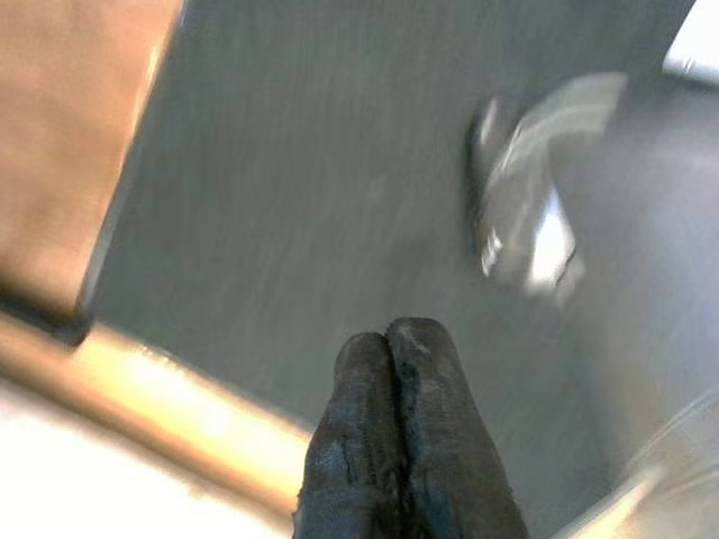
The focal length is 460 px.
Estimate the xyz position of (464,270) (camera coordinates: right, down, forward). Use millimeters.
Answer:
(124, 1, 589)

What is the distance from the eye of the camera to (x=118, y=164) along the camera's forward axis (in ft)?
2.008

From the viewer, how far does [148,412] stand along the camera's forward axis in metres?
0.805

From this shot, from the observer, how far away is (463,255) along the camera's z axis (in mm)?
584

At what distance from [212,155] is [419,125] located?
0.885 feet

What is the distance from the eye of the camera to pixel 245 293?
2.123ft

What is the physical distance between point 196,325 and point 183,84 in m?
0.336

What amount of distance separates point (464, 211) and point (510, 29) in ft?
0.684

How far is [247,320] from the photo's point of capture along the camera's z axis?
26.03 inches

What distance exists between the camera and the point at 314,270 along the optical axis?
62.2 centimetres

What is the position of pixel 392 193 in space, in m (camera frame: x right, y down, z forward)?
(0.030, -0.097, 0.578)

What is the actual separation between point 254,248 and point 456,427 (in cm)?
58.7

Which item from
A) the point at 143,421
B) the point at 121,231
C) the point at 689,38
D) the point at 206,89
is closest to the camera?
the point at 689,38

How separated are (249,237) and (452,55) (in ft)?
1.125

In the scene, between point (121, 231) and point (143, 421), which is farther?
point (143, 421)

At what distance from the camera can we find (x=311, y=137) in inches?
22.17

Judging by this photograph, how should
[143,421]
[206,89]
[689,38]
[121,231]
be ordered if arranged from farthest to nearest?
[143,421] → [121,231] → [206,89] → [689,38]

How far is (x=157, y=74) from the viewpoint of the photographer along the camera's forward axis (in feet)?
1.848

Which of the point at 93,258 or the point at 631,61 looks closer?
the point at 631,61

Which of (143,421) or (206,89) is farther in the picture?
(143,421)

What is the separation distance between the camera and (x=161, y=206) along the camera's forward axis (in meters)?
0.625

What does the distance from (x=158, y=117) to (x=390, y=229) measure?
1.098 ft

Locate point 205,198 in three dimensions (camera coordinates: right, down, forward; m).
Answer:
(-0.221, -0.096, 0.610)
